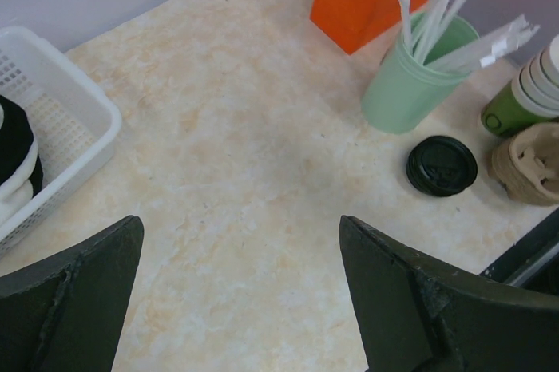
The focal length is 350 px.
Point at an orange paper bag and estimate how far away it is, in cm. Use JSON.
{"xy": [354, 13], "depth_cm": 55.6}
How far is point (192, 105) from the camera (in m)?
0.590
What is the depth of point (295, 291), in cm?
48.8
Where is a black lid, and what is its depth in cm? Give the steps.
Location: (442, 170)
Edges: (414, 185), (467, 148)
Size in pixels = √((467 - 414)² + (185 - 148)²) = 65 px
True size ≈ 9.8 cm
Depth = focal length × true size / size in pixels = 350 × 9.8 / 65 = 52.8 cm
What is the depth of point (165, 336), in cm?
46.7
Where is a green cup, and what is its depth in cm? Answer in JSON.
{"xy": [409, 88], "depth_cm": 47.3}
